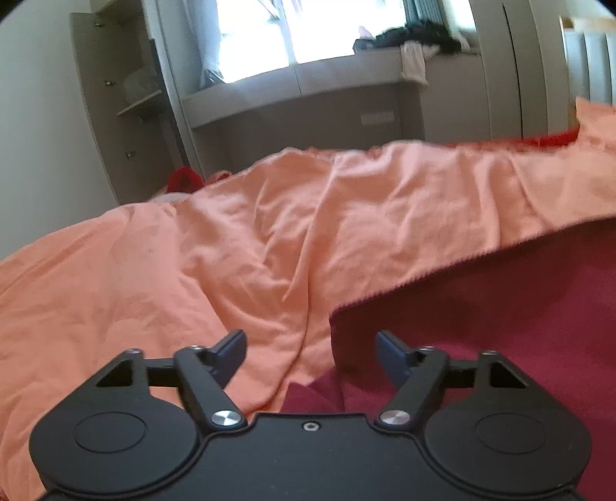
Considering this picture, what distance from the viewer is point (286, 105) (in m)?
1.851

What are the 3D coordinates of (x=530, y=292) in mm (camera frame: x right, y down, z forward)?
(163, 18, 174)

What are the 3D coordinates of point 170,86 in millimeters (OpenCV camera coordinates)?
(-792, -996, 1216)

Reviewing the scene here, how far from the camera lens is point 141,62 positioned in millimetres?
1548

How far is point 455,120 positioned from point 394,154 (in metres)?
1.288

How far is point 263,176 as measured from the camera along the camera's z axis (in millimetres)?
536

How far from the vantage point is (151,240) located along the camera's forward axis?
475 mm

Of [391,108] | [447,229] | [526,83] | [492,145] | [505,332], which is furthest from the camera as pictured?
[391,108]

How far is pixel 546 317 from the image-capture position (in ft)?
0.522

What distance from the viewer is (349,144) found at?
202.8 centimetres

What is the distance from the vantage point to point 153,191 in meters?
1.846

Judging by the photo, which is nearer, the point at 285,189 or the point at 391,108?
the point at 285,189

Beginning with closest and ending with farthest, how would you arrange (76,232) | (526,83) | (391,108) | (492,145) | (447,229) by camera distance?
1. (447,229)
2. (76,232)
3. (492,145)
4. (526,83)
5. (391,108)

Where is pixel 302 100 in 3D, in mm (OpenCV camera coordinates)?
(-89, -1209, 1835)

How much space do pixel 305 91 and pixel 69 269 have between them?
4.801 ft

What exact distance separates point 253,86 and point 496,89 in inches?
58.03

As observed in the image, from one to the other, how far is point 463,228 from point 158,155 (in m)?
2.275

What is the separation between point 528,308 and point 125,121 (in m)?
2.243

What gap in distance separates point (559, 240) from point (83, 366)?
0.462 metres

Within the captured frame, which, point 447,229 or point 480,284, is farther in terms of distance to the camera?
point 447,229

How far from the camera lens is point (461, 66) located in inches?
48.26

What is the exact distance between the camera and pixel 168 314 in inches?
10.33

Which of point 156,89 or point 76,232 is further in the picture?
point 156,89
